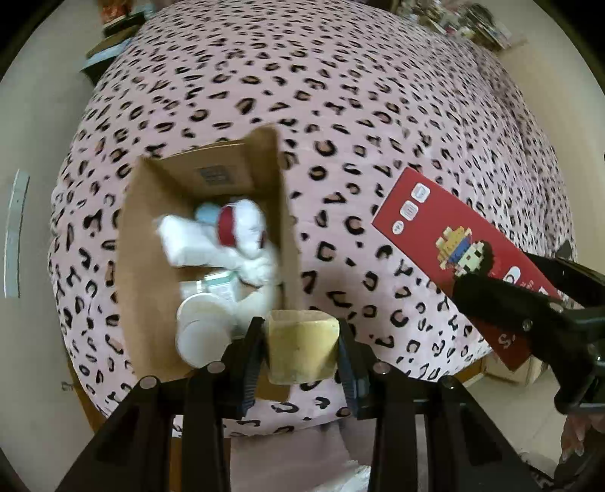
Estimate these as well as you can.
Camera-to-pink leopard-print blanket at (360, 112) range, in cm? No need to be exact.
38

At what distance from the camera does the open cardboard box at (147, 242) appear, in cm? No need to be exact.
20

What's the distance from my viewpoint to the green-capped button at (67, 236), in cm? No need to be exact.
Can't see any green-capped button.

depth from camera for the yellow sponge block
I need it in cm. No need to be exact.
10

